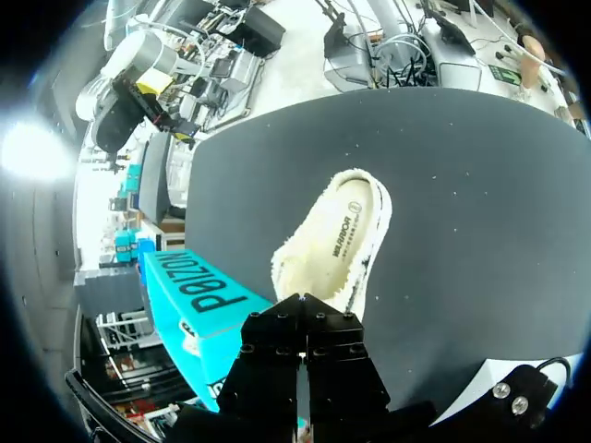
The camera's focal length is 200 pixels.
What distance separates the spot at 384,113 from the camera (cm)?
21.4 cm.
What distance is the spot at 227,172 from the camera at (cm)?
41.3 cm.
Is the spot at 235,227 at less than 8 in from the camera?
No.
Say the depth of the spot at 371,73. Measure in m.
0.704 m.
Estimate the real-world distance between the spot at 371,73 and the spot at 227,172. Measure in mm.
879 mm.
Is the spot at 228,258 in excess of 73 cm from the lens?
No.
